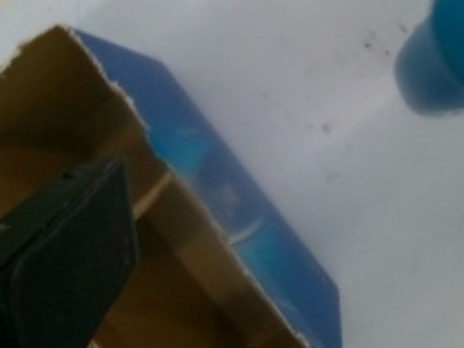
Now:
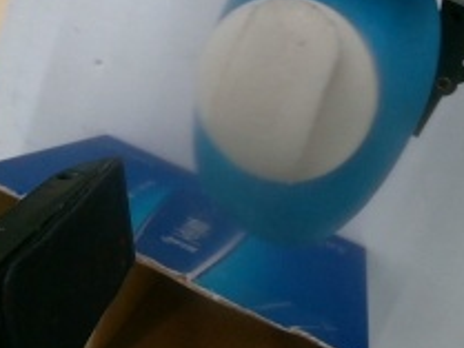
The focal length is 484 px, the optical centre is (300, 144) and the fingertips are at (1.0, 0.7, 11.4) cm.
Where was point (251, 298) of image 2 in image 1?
[271, 288]
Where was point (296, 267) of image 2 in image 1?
[298, 277]
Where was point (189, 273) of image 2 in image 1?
[230, 237]
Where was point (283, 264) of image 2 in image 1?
[289, 269]
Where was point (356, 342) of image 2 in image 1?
out of view
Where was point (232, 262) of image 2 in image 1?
[256, 245]
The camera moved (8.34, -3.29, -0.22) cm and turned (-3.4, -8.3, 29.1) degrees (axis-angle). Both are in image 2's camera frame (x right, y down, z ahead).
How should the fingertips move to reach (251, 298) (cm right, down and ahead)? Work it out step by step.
Same point in image 1: (271, 288)
Lens distortion: small
Corrected for the turn = (271, 288) rotated by (3.4, 8.3, -29.1) degrees = (405, 238)
Shift in x = 405 − 251 = 154 px
Pixels from centre = 405 − 300 = 105 px
Depth = (focal length × move right − pixels from centre × move ahead) ÷ shift = (484 × 8.34 − 105 × (-0.22)) ÷ 154 = (4036.56 − (-23.1)) ÷ 154 = 4059.66 ÷ 154 = 26.4 cm
Right of the camera = (x − centre x) × depth ÷ focal length = (251 − 300) × 26.4 ÷ 484 = -2.7 cm
Down from the camera = (y − centre y) × depth ÷ focal length = (298 − 144) × 26.4 ÷ 484 = 8.4 cm
From the fingertips = (right, down, depth) − fingertips = (-2.7, 8.4, 26.4) − (1.0, 0.7, 11.4) = (-3.7, 7.7, 15.0) cm
Between the fingers? no
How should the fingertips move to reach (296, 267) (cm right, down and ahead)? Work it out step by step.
Same point in image 1: (298, 277)
Lens distortion: small
Corrected for the turn = (298, 277) rotated by (3.4, 8.3, -29.1) degrees = (424, 217)
Shift in x = 424 − 296 = 128 px
Pixels from centre = 424 − 300 = 124 px
Depth = (focal length × move right − pixels from centre × move ahead) ÷ shift = (484 × 8.34 − 124 × (-0.22)) ÷ 128 = (4036.56 − (-27.28)) ÷ 128 = 4063.84 ÷ 128 = 31.7 cm
Right of the camera = (x − centre x) × depth ÷ focal length = (296 − 300) × 31.7 ÷ 484 = -0.3 cm
Down from the camera = (y − centre y) × depth ÷ focal length = (267 − 144) × 31.7 ÷ 484 = 8.1 cm
From the fingertips = (right, down, depth) − fingertips = (-0.3, 8.1, 31.7) − (1.0, 0.7, 11.4) = (-1.3, 7.4, 20.3) cm
Between the fingers? no
